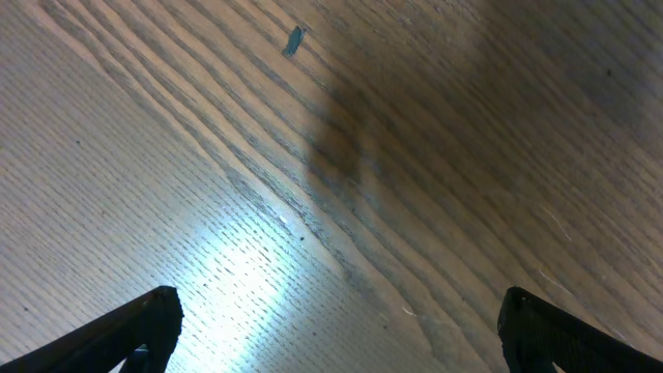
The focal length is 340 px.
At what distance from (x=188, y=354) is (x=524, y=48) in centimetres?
23.9

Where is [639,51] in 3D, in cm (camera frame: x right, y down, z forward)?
(14.4, -6.4, 15.7)

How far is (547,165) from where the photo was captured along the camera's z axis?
0.546 feet

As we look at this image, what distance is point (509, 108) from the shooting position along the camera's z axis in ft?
0.536

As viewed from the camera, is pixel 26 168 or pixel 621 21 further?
pixel 26 168

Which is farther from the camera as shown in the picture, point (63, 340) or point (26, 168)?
point (26, 168)

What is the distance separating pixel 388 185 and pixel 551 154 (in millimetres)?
82

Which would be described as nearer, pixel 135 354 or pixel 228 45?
pixel 135 354

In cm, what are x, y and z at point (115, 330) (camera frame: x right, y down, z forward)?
(-4.7, 3.1, 7.2)

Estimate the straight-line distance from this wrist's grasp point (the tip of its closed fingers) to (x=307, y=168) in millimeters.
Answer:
89

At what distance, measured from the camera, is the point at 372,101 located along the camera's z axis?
166mm

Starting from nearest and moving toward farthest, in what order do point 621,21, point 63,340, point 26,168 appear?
point 63,340, point 621,21, point 26,168

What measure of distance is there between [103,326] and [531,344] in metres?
0.096

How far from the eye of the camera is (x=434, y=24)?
16.0cm

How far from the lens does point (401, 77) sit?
16.4cm

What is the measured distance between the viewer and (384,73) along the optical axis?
164 millimetres

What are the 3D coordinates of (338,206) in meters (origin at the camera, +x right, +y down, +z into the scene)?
(0.002, 0.010, 0.174)

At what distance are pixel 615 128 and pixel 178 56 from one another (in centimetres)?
21.9

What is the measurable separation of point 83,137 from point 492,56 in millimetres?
212

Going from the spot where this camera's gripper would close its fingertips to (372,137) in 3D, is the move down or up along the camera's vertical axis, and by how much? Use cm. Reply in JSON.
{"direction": "up", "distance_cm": 5.9}

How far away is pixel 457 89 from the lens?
163 mm

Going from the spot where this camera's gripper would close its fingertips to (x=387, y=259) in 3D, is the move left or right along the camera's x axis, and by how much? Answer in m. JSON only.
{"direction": "right", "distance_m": 0.029}

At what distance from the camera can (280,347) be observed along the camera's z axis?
0.611ft

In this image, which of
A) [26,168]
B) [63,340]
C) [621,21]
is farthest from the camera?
[26,168]

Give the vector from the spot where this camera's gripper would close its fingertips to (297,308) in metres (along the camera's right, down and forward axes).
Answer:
(-0.019, 0.032, 0.087)

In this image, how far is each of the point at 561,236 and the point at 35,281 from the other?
0.287 metres

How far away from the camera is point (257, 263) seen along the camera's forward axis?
0.591 feet
